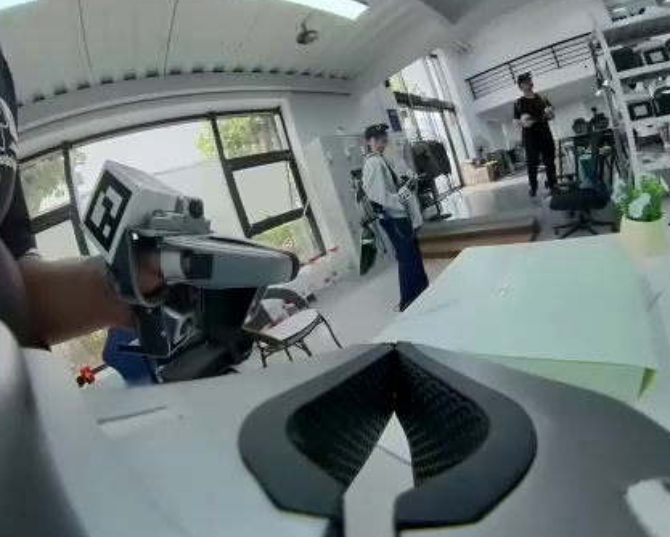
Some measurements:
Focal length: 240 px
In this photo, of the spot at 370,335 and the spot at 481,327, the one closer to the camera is the spot at 481,327.
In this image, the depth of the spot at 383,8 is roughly 1.6 meters.
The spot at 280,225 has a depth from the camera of 3.3 meters.
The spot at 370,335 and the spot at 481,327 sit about 1.6 meters from each other.
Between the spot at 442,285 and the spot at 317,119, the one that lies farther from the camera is the spot at 317,119.
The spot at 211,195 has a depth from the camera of 2.8 meters.
